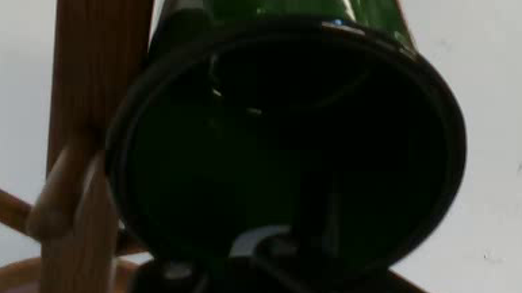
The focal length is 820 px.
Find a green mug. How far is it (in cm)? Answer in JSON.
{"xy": [286, 105], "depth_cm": 27.5}
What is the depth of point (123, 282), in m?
0.415
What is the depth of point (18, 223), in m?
0.269
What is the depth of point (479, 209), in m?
0.531
